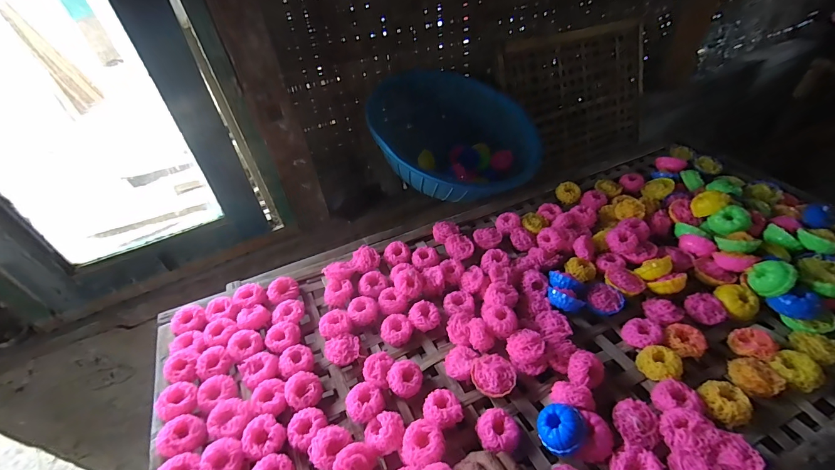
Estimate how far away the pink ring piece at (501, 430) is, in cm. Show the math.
Opposite edges: (475, 430), (520, 430)
Actual size ≈ 5.9 cm
Size in the image = 520 - 475 = 45 px
Focal length ≈ 360 px
Depth = focal length * actual size / size in the image = 360 * 5.9 / 45 = 47.2 cm
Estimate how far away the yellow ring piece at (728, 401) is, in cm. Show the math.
Opposite edges: (711, 380), (739, 426)
Actual size ≈ 7.0 cm
Size in the image = sqrt((739 - 711)^2 + (426 - 380)^2) = 54 px
Depth = focal length * actual size / size in the image = 360 * 7.0 / 54 = 46.7 cm
